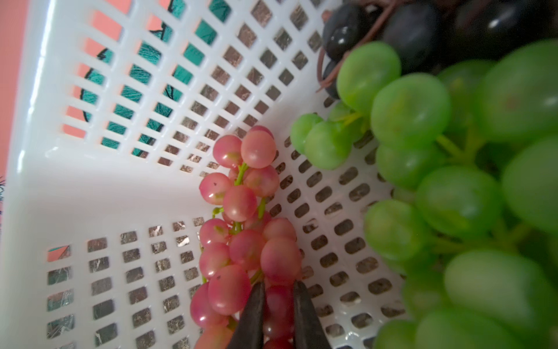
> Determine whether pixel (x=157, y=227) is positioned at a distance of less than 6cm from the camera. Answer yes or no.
no
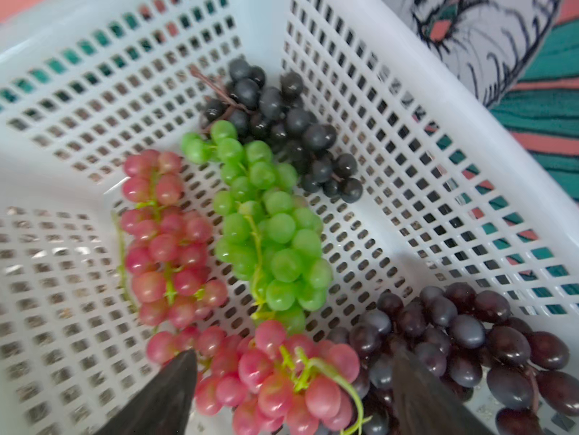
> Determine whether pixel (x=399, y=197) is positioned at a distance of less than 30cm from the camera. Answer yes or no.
yes
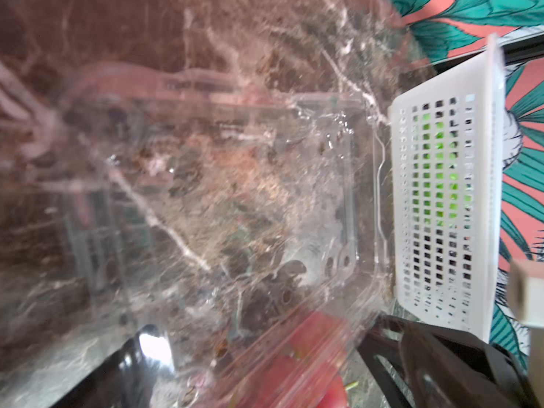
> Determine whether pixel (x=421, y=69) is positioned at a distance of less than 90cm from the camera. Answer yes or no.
yes
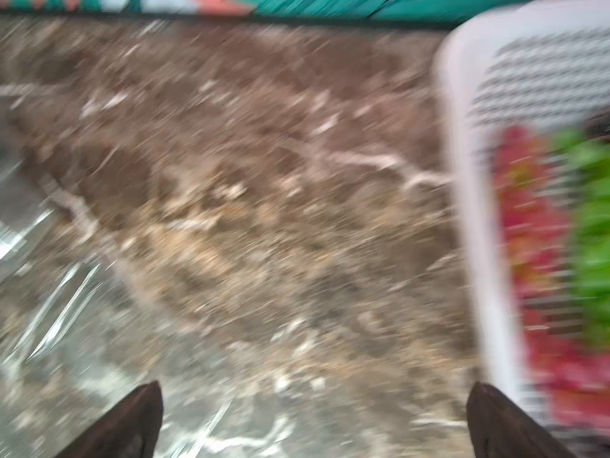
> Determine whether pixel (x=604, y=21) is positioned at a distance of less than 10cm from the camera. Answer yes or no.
no
